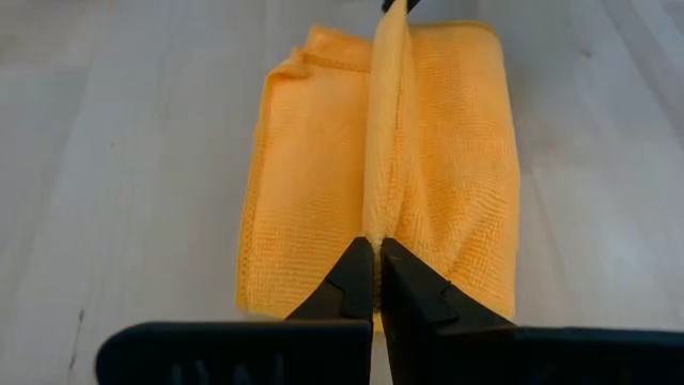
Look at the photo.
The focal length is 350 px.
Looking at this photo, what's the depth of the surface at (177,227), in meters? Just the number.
0.151
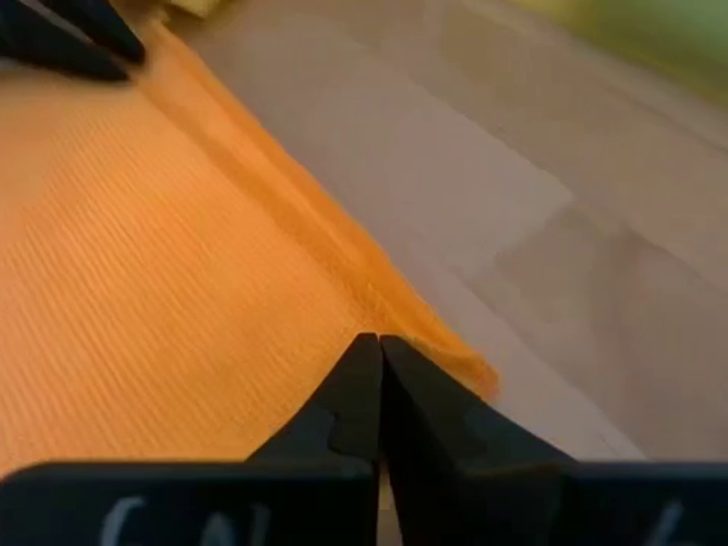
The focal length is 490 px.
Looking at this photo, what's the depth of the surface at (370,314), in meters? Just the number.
0.128
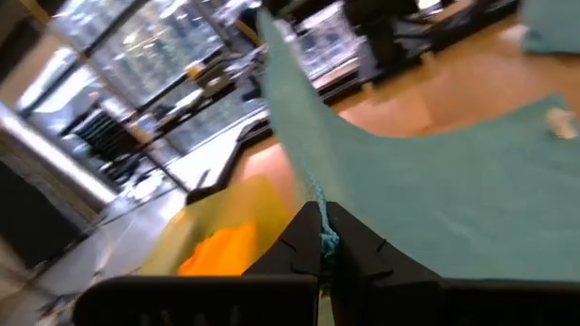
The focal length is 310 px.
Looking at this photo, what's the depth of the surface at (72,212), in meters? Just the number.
4.208
